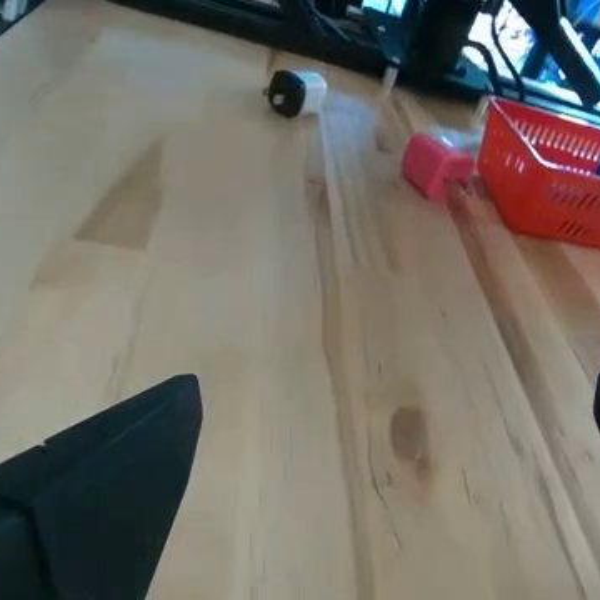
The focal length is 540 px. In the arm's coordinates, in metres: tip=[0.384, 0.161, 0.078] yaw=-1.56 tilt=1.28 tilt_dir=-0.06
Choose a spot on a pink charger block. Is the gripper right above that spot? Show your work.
Pink charger block: at (435, 165)
Spot straight below the gripper: (327, 588)
Offset right in the image ≈ 0.054 m
Offset up in the image ≈ 0.271 m
Image right, in the arm's axes = (cos(yaw), sin(yaw)) = (cos(-1.56), sin(-1.56)) = (0.011, -1.000)
Image up, in the arm's axes = (-sin(yaw), cos(yaw)) = (1.000, 0.011)
Move = offset right × image right + offset up × image up = 0.054 × (0.011, -1.000) + 0.271 × (1.000, 0.011) = (0.272, -0.051) m
New position = tip + move = (0.384, 0.161) + (0.272, -0.051) = (0.656, 0.110) m
Distance to move = √(0.272² + (-0.051)²) = 0.277 m
Lined up (within 0.02 m)? 0.277 ≥ 0.02, so no
